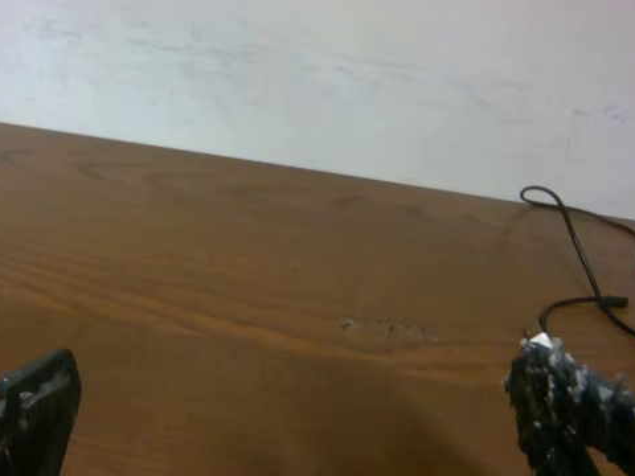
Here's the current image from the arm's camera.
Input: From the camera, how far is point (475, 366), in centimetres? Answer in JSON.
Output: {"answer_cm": 33.6}
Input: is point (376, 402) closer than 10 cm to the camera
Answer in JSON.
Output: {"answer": false}
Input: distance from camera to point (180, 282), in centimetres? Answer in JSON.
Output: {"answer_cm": 37.0}
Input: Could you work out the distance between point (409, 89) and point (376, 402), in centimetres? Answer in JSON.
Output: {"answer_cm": 40.1}
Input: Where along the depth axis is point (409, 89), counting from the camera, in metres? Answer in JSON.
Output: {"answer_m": 0.550}
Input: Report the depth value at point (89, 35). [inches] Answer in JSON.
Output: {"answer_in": 21.3}
